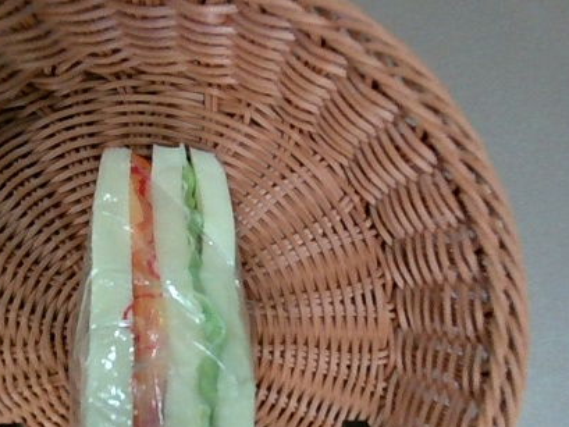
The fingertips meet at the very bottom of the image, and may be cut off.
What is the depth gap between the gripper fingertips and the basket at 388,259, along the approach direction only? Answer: 71 millimeters
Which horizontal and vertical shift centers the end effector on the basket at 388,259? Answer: right by 70 millimeters, up by 38 millimeters
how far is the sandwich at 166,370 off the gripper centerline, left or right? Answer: left by 12 millimeters
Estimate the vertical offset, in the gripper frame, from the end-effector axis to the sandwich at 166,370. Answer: up by 20 millimeters
